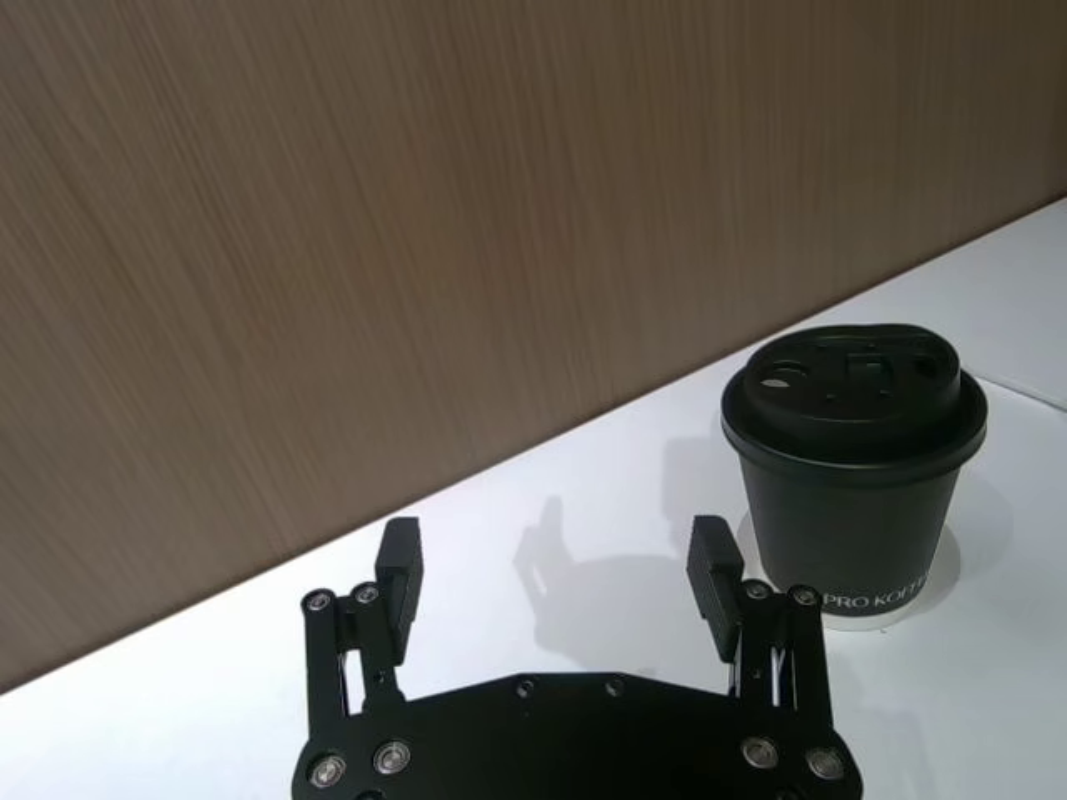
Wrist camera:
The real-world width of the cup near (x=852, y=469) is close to 81 mm.
